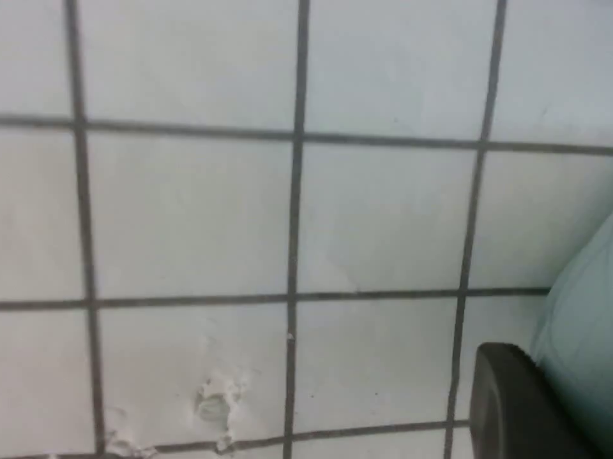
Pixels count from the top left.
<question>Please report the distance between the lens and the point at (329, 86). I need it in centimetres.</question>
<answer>Around 12.9 centimetres</answer>
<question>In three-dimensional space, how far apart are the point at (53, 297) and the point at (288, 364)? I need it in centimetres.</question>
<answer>Around 5.8 centimetres</answer>
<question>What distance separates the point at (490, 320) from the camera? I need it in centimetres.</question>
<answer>Around 15.6 centimetres</answer>
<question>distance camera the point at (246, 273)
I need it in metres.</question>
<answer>Around 0.137 metres</answer>
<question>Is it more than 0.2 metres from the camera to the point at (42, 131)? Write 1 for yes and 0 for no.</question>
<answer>0</answer>
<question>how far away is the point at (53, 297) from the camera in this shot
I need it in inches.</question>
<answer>Around 5.1 inches</answer>
